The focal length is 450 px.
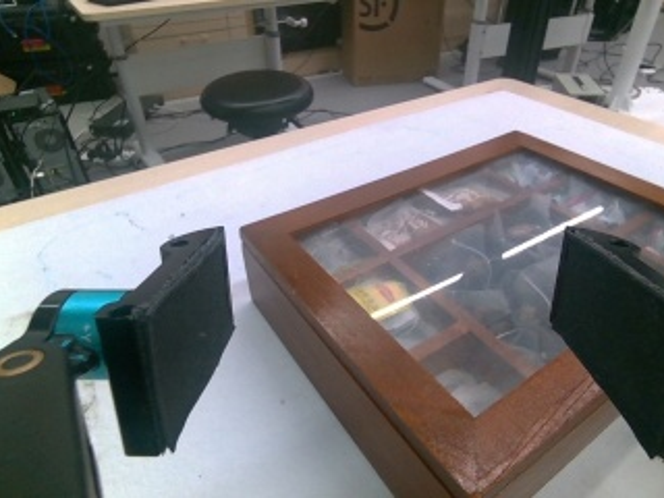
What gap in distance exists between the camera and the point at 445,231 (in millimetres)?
284

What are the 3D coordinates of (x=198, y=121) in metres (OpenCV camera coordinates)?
(-0.640, -0.613, 2.192)

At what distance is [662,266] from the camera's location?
0.808ft

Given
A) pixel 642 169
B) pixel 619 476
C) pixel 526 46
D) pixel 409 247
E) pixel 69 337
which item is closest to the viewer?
pixel 69 337

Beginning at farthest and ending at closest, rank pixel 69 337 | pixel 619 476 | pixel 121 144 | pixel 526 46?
1. pixel 121 144
2. pixel 526 46
3. pixel 619 476
4. pixel 69 337

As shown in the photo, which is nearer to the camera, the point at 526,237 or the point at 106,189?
the point at 526,237

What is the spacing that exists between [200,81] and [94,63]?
0.994 metres

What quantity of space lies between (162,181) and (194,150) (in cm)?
156.5

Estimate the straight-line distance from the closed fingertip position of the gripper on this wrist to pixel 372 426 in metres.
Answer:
0.109

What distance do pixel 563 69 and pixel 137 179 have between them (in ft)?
8.696

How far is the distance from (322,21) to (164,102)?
0.987 meters

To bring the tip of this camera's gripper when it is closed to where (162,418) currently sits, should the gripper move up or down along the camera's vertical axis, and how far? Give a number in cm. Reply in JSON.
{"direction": "down", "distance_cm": 1.9}

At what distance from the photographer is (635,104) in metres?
2.065

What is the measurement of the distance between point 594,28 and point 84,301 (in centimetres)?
363.6

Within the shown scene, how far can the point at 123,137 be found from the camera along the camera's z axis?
1989mm

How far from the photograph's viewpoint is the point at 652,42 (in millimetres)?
2984

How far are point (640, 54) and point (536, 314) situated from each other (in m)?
2.252

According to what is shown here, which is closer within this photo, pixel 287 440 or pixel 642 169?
pixel 287 440

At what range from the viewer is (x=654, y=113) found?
196.3cm

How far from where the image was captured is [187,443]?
0.232 m

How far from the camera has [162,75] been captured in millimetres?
1741

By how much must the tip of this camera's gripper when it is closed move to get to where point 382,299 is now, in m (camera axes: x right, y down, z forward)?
(0.012, 0.019, 0.125)

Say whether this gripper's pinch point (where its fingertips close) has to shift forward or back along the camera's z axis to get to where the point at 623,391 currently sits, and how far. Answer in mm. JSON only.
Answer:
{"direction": "back", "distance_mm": 33}

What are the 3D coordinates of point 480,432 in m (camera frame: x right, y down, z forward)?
(0.055, 0.068, 0.165)

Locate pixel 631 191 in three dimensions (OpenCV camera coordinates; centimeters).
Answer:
(20.7, -3.9, 29.9)

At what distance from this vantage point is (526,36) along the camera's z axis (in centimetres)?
132.4

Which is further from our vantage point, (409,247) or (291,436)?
(409,247)
